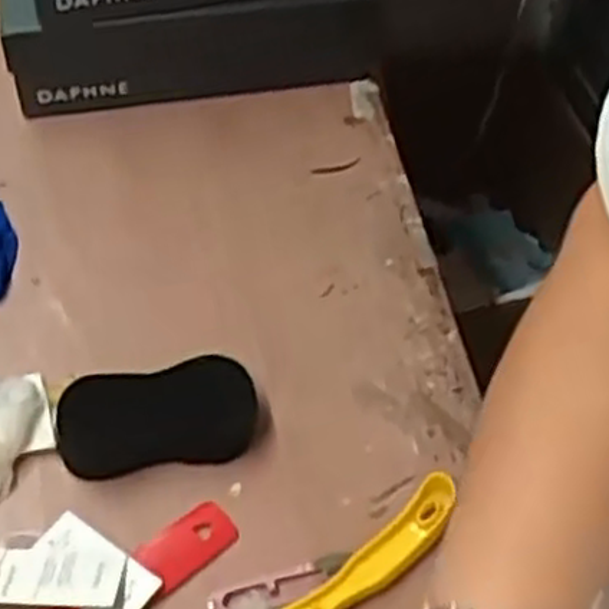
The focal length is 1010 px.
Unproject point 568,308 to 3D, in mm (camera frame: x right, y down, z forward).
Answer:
(102, 1, 398)

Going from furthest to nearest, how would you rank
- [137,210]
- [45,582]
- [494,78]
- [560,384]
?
[494,78] → [137,210] → [45,582] → [560,384]

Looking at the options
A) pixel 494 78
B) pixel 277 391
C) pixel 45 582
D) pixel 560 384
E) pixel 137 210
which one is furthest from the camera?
pixel 494 78

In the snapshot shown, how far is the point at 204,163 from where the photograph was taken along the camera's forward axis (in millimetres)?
806

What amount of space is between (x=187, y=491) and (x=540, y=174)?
2.986 ft

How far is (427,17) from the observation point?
3.833 ft

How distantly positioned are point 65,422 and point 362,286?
23.5cm

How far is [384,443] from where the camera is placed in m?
0.67

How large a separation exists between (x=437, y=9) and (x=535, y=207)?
37.5cm

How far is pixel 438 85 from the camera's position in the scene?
4.135ft

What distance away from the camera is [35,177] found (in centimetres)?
77.4

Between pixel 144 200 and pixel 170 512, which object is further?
pixel 144 200

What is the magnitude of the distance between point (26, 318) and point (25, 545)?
0.17 m

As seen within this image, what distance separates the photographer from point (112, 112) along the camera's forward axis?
0.82m

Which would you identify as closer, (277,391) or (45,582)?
(45,582)

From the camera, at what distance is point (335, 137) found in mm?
830

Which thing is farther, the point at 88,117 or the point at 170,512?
the point at 88,117

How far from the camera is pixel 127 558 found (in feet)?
2.00

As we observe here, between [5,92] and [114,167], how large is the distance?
0.352 ft

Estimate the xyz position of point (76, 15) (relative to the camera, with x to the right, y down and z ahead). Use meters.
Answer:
(-0.169, -0.215, 0.736)

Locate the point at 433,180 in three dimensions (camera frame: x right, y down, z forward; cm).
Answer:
(17.3, -16.8, 136.4)

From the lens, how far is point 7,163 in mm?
783

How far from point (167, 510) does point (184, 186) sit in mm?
270
